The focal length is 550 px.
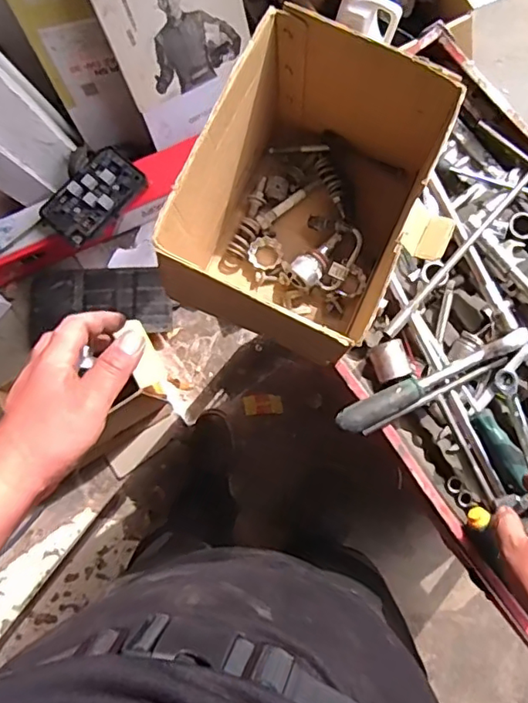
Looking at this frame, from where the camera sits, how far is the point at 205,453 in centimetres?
138.8

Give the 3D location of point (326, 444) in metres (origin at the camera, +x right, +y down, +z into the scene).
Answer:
(0.164, 0.231, 1.420)

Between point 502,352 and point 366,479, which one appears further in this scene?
point 366,479

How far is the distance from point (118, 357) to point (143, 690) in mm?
229

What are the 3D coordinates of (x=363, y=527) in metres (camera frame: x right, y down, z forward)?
(0.252, 0.429, 1.385)

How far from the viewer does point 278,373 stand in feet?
4.75

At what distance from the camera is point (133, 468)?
57.29 inches

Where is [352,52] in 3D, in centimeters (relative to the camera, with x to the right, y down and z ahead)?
(8.4, -28.5, 49.4)

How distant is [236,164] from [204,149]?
0.11 meters

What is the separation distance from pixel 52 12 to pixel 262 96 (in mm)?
909

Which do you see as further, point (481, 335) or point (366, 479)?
point (366, 479)

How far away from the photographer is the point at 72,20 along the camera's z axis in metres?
1.20

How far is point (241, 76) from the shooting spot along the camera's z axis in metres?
0.47

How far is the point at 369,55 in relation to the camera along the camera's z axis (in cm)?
48.8

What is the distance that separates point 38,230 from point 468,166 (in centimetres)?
112.0

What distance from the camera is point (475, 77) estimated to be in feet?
2.10

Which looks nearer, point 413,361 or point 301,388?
point 413,361

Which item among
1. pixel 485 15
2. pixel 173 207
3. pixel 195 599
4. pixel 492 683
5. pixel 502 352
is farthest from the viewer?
pixel 485 15

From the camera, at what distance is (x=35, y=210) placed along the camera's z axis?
1.39m

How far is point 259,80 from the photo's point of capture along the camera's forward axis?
0.52 metres

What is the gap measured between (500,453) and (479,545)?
9.9 centimetres

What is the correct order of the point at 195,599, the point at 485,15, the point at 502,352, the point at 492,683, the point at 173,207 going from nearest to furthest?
the point at 195,599, the point at 173,207, the point at 502,352, the point at 492,683, the point at 485,15

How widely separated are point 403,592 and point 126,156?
1.25 meters
